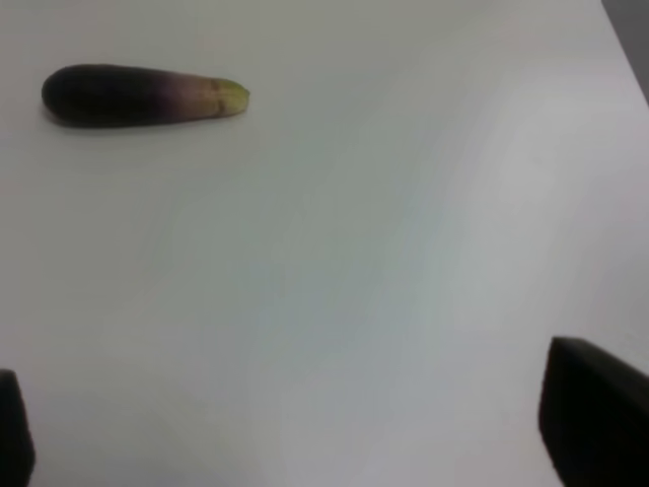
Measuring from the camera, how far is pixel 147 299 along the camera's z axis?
16.25 inches

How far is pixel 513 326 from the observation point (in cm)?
41.5

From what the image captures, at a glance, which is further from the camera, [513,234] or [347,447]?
[513,234]

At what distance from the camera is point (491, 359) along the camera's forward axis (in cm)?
40.1

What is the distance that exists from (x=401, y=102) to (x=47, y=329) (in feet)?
1.065

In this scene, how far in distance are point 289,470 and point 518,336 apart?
171 millimetres

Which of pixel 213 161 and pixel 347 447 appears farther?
pixel 213 161

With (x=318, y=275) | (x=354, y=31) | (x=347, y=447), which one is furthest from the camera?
(x=354, y=31)

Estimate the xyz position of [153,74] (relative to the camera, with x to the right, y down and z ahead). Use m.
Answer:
(-0.135, -0.139, 0.479)

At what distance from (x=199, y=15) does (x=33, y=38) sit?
145 millimetres

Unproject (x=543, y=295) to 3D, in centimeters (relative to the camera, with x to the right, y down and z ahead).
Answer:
(14.6, 2.7, 42.9)

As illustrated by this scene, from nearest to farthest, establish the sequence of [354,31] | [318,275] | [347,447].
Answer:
1. [347,447]
2. [318,275]
3. [354,31]

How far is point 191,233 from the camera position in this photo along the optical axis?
44.4 centimetres

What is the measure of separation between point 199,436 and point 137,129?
10.08 inches

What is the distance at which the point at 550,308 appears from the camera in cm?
42.4

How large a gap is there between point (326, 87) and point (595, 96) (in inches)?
9.19

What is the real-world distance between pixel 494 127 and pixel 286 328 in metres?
0.251

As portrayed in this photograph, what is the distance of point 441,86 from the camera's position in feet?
1.776

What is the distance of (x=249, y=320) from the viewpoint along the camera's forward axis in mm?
408

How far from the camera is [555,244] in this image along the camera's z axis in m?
0.454

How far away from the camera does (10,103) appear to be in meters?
0.504

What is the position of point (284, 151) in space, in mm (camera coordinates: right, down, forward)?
(-36, -83, 491)

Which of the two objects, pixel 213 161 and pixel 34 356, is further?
pixel 213 161
